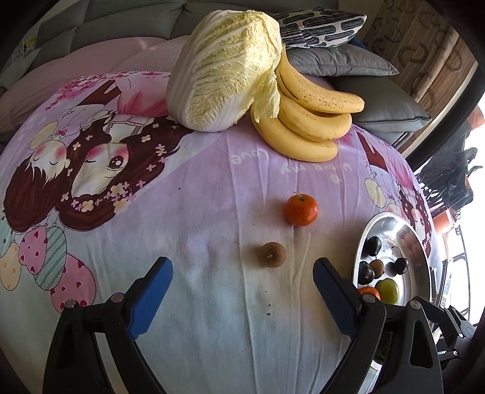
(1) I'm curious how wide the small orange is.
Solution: About 38 mm.
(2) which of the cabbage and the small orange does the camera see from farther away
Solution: The small orange.
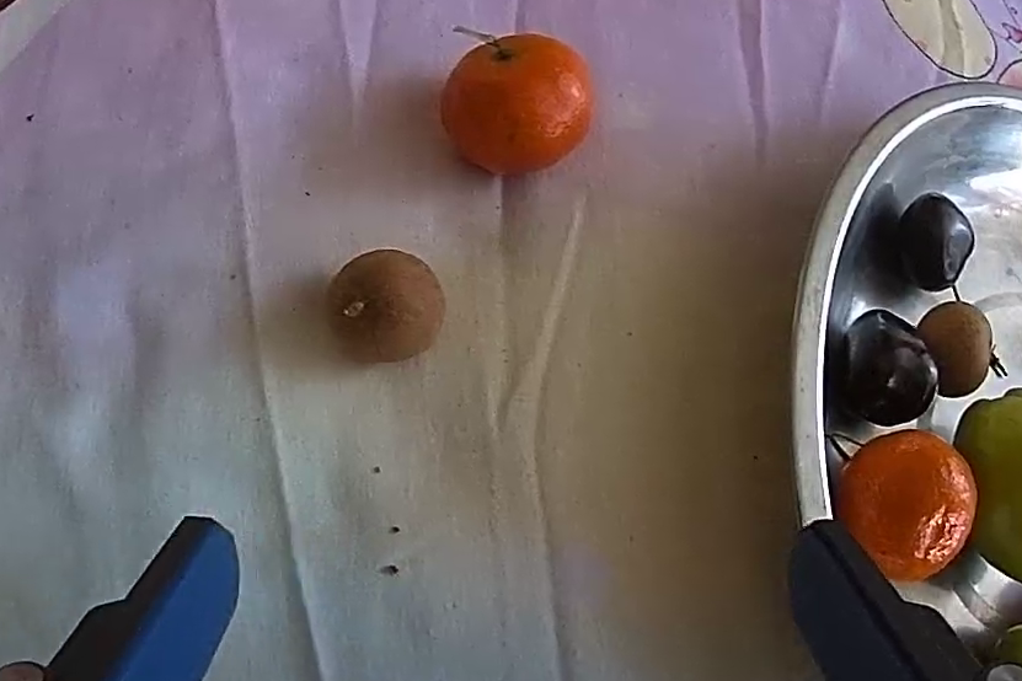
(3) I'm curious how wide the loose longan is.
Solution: About 25 mm.
